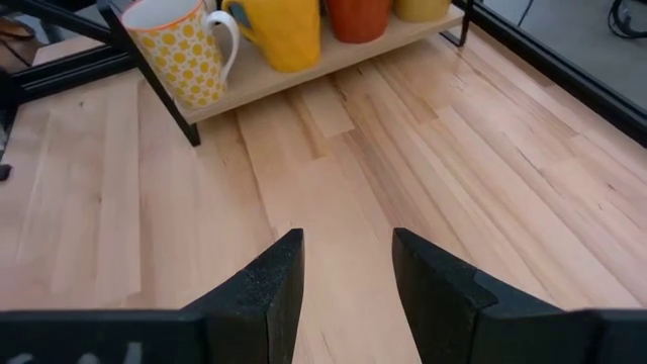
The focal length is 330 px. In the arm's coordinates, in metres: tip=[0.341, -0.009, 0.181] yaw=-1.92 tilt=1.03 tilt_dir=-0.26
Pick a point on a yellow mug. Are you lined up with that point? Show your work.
Yellow mug: pixel (279, 23)
Where the gripper would land, going straight down: (370, 356)
Error right in the picture ≈ -0.069 m
Error up in the picture ≈ 0.306 m
Picture right, in the arm's axes = (cos(yaw), sin(yaw)) = (cos(-1.92), sin(-1.92)) = (-0.342, -0.940)
Picture up, in the arm's axes = (-sin(yaw), cos(yaw)) = (0.940, -0.342)
Move = error right · picture right + error up · picture up = -0.069 · (-0.342, -0.940) + 0.306 · (0.940, -0.342) = (0.311, -0.040) m
Target = tip + move = (0.341, -0.009) + (0.311, -0.040) = (0.652, -0.049) m
Distance to move = √(0.311² + (-0.040)²) = 0.314 m
Lined up (within 0.02 m)? 0.314 ≥ 0.02, so no
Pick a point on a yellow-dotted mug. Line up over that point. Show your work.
Yellow-dotted mug: pixel (156, 15)
Where the gripper would land, going straight down: (370, 356)
Error right in the picture ≈ -0.194 m
Error up in the picture ≈ 0.298 m
Picture right, in the arm's axes = (cos(yaw), sin(yaw)) = (cos(-1.92), sin(-1.92)) = (-0.342, -0.940)
Picture up, in the arm's axes = (-sin(yaw), cos(yaw)) = (0.940, -0.342)
Move = error right · picture right + error up · picture up = -0.194 · (-0.342, -0.940) + 0.298 · (0.940, -0.342) = (0.346, 0.080) m
Target = tip + move = (0.341, -0.009) + (0.346, 0.080) = (0.687, 0.071) m
Distance to move = √(0.346² + 0.080²) = 0.355 m
Lined up before the move (within 0.02 m)? 0.355 ≥ 0.02, so no
